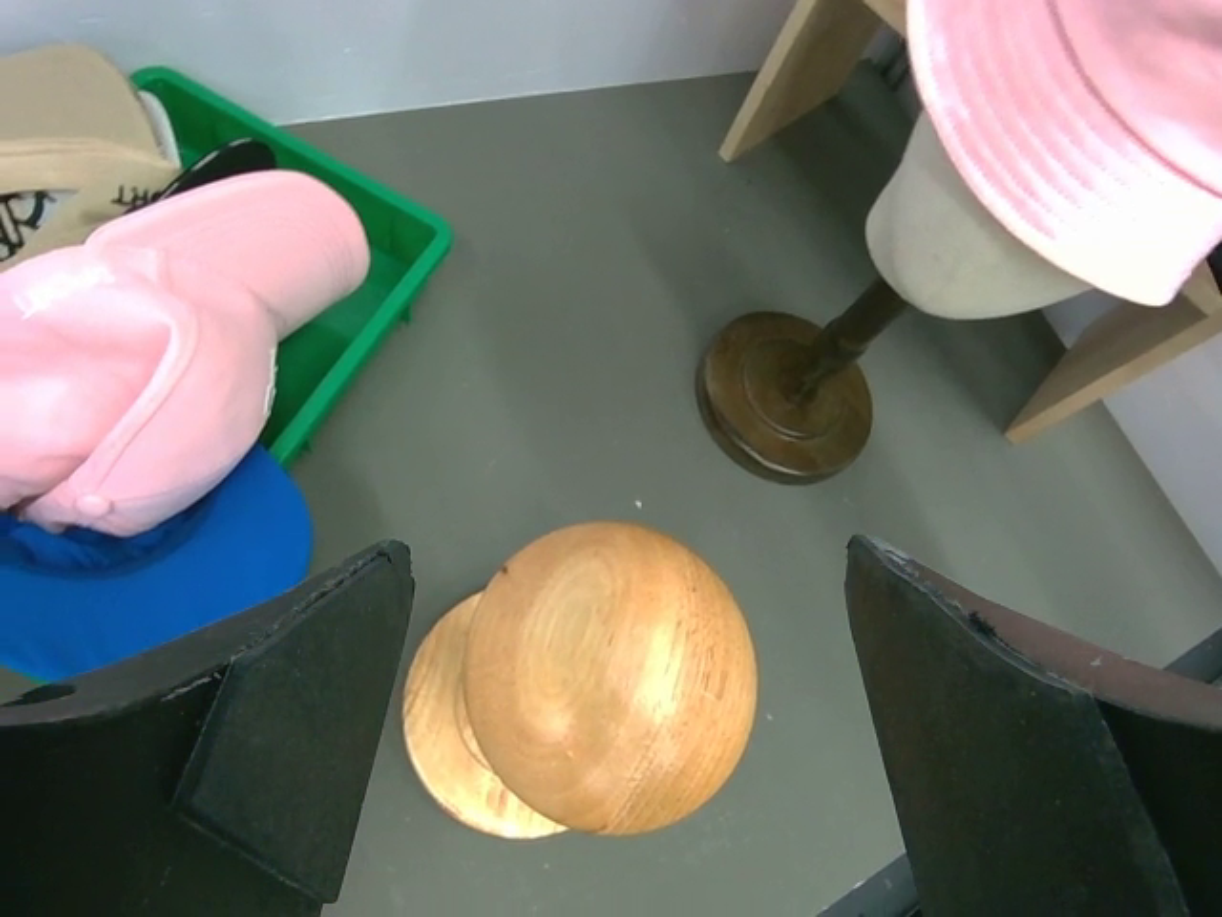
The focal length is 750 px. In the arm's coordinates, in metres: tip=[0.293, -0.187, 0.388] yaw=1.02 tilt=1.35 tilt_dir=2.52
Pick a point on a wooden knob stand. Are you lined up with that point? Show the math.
Wooden knob stand: at (579, 698)
Where the gripper would land, going straight down: (521, 680)
Gap right in the picture: about 0.021 m
Gap up in the picture: about -0.006 m
Picture right, in the arm's axes = (cos(yaw), sin(yaw)) = (cos(1.02), sin(1.02)) = (0.523, 0.852)
Picture up, in the arm's axes = (-sin(yaw), cos(yaw)) = (-0.852, 0.523)
Move = gap right * picture right + gap up * picture up = 0.021 * (0.523, 0.852) + (-0.006) * (-0.852, 0.523) = (0.016, 0.015) m
New position = tip + move = (0.293, -0.187) + (0.016, 0.015) = (0.309, -0.172) m
Length of the move = sqrt(0.016^2 + 0.015^2) = 0.022 m
Lined up (within 0.02 m)? 0.022 >= 0.02, so no
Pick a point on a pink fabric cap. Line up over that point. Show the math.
Pink fabric cap: at (1075, 109)
Where the gripper would land, going straight down: (521, 680)
Gap right in the picture: about 0.178 m
Gap up in the picture: about 0.196 m
Picture right, in the arm's axes = (cos(yaw), sin(yaw)) = (cos(1.02), sin(1.02)) = (0.523, 0.852)
Picture up, in the arm's axes = (-sin(yaw), cos(yaw)) = (-0.852, 0.523)
Move = gap right * picture right + gap up * picture up = 0.178 * (0.523, 0.852) + 0.196 * (-0.852, 0.523) = (-0.074, 0.254) m
New position = tip + move = (0.293, -0.187) + (-0.074, 0.254) = (0.219, 0.067) m
Length of the move = sqrt((-0.074)^2 + 0.254^2) = 0.265 m
Already lined up (within 0.02 m)? 0.265 >= 0.02, so no
